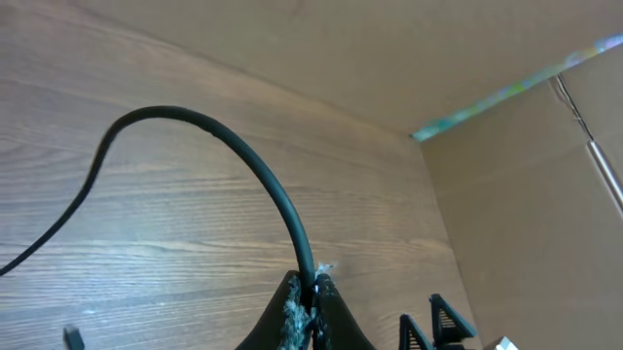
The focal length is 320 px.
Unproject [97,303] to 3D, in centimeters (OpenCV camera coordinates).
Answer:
(-25.6, 15.3, 37.3)

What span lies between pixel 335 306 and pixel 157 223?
1.469 ft

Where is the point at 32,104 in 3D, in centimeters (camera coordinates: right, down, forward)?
(-36.3, -9.2, 40.5)

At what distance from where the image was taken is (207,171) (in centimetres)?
54.1

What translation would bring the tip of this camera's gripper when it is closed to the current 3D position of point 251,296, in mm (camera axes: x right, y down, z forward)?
(-97, 160, 412)

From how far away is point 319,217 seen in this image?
68.1cm

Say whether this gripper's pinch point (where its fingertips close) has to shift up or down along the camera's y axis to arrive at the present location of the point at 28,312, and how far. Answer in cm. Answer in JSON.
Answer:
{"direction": "down", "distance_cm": 11.2}

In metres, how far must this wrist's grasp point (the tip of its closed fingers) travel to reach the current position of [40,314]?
0.397

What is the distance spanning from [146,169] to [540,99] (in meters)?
1.054

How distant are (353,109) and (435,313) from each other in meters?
0.588

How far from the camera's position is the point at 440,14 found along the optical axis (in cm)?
65.4

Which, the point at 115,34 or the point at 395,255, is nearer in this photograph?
the point at 115,34

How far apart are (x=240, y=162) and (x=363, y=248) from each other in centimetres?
35.1

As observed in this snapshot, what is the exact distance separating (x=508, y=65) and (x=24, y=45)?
104.3 centimetres

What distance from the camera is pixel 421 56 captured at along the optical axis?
767 millimetres

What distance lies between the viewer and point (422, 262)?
89.2cm

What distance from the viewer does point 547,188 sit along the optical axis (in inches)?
34.82

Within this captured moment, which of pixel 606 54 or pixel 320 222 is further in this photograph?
pixel 606 54

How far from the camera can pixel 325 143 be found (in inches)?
31.22

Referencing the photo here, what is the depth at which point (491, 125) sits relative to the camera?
1018 millimetres

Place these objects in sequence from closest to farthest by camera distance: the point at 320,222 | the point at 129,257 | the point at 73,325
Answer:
1. the point at 73,325
2. the point at 129,257
3. the point at 320,222

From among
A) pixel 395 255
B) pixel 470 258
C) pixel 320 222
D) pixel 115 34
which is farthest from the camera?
pixel 470 258

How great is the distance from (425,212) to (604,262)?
1.449ft

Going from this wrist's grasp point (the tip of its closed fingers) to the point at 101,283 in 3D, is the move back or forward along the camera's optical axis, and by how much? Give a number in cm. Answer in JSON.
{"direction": "forward", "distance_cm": 28.8}

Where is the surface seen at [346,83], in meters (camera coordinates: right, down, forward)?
(0.085, -0.234, 0.801)

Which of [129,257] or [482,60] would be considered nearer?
[129,257]

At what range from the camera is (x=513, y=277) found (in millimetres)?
912
